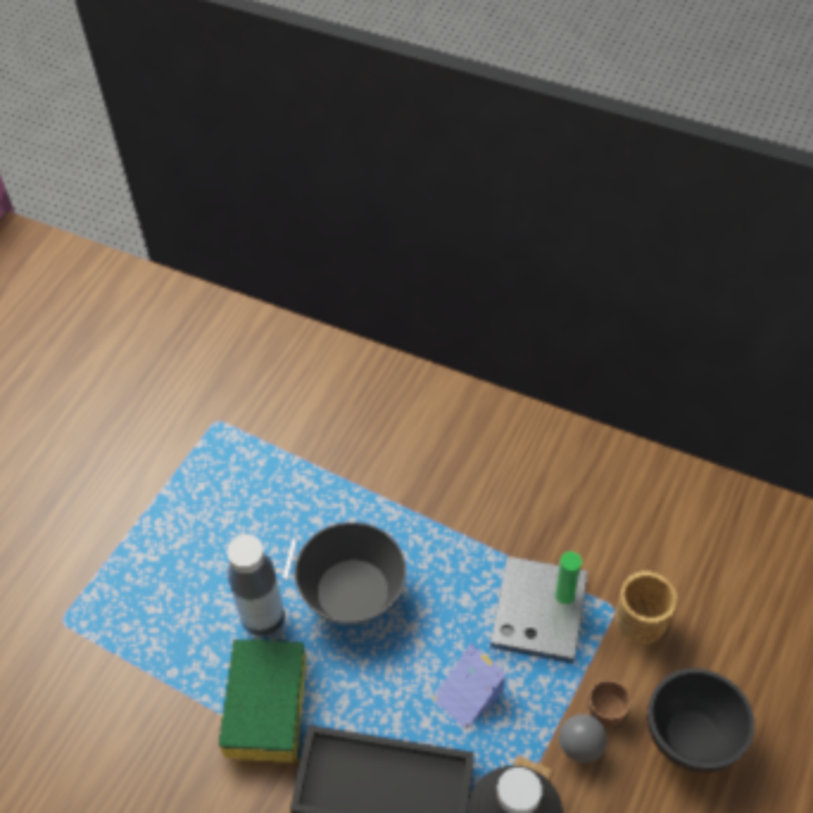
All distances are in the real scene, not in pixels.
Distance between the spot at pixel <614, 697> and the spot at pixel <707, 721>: 0.080 m
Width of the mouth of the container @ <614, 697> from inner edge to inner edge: 0.033 m
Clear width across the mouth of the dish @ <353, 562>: 0.099 m
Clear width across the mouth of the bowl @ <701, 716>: 0.079 m
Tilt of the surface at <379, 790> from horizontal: 0°
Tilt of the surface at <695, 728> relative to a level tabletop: 0°
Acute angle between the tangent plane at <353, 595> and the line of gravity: 90°
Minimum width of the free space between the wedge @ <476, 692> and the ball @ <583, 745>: 0.061 m
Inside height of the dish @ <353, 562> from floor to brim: 0.042 m
